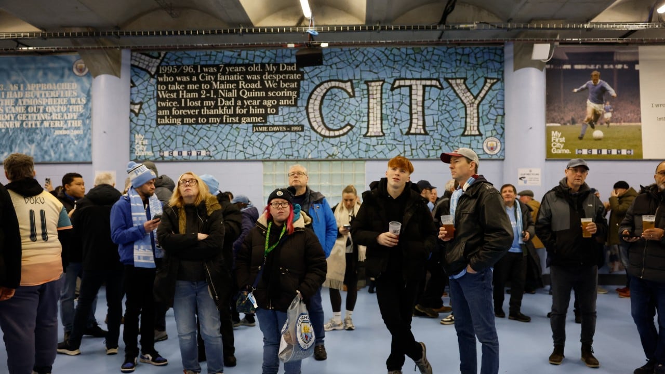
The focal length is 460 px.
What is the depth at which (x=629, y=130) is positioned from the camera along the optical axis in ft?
26.3

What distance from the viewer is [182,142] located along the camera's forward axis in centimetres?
846

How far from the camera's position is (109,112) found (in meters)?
8.14

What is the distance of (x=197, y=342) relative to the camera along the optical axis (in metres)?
3.57

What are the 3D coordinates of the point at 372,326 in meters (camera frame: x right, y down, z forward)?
(0.45, 1.57, 5.13)

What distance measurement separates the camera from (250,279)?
3051 mm

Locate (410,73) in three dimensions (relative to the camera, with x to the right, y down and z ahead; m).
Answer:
(1.43, -2.07, 8.34)

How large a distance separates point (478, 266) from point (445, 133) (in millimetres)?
5783

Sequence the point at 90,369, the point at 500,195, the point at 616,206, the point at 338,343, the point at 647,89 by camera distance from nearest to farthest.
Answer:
1. the point at 500,195
2. the point at 90,369
3. the point at 338,343
4. the point at 616,206
5. the point at 647,89

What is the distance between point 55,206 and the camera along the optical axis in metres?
3.18

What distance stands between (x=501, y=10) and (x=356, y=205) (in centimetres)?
443

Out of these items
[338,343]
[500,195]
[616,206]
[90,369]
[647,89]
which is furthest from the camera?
[647,89]

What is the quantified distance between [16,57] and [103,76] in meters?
1.99

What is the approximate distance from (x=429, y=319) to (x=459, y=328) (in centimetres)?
246

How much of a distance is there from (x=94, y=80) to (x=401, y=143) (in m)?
5.66

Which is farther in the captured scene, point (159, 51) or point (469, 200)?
point (159, 51)

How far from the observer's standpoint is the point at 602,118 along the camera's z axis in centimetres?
805

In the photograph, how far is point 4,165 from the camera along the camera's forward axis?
2912mm

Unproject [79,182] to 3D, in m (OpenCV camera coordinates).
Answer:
(-2.59, -0.05, 4.66)

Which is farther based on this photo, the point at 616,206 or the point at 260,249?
the point at 616,206

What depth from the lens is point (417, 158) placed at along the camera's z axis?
8305 millimetres

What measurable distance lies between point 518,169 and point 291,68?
14.5 ft
